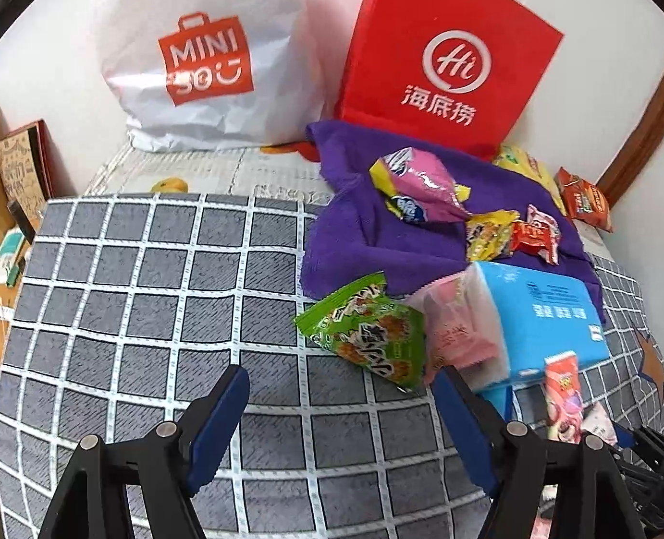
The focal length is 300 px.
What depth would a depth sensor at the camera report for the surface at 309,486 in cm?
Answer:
about 13.3 cm
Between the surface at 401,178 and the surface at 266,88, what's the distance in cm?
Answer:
about 16.2 cm
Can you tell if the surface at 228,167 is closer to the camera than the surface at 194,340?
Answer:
no
